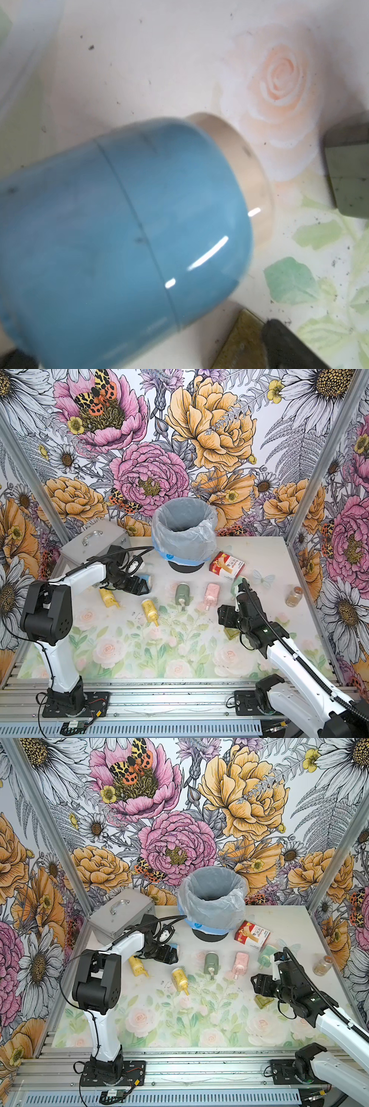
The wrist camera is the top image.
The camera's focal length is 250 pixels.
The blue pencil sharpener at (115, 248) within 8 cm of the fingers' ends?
Yes.
